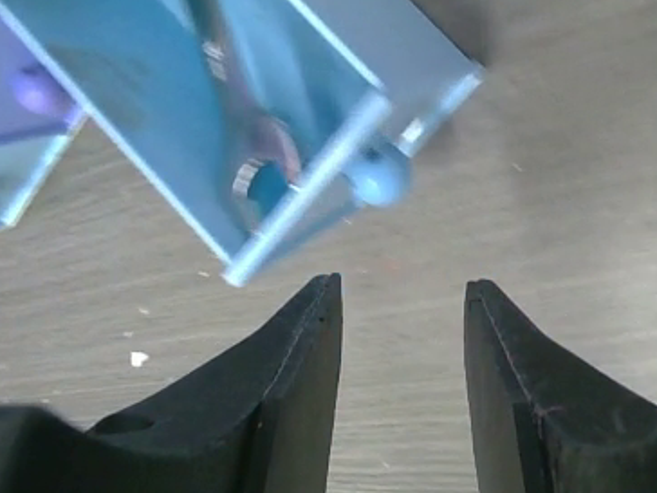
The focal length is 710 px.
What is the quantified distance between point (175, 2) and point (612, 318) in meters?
0.196

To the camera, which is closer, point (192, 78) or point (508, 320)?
point (508, 320)

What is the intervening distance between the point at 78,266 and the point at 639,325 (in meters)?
0.257

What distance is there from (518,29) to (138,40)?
132mm

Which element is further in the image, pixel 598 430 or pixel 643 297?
pixel 643 297

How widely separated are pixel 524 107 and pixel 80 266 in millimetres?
231

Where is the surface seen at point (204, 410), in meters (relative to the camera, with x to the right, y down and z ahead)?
(-0.013, 0.018, 0.082)

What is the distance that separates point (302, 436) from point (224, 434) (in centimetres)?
2.8

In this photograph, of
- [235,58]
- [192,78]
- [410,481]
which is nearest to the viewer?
[235,58]

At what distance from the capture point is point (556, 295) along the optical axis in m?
0.235

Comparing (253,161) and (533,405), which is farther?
(253,161)

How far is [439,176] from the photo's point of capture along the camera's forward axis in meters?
0.244

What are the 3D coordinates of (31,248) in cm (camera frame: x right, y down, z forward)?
(-14.6, 0.0, 36.9)

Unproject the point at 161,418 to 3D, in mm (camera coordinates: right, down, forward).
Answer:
(-17, 18, 78)

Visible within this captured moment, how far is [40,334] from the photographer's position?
387 mm

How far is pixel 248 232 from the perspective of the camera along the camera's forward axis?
22.1cm

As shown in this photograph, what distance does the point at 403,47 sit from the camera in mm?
193

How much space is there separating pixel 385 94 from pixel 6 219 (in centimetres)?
26.1

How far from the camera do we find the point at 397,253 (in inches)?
10.33

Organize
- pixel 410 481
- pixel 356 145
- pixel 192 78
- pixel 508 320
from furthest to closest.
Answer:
pixel 410 481 > pixel 192 78 > pixel 356 145 > pixel 508 320

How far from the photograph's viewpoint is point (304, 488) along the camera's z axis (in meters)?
0.099

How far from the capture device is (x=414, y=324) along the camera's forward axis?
268 mm

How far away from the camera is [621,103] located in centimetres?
20.5
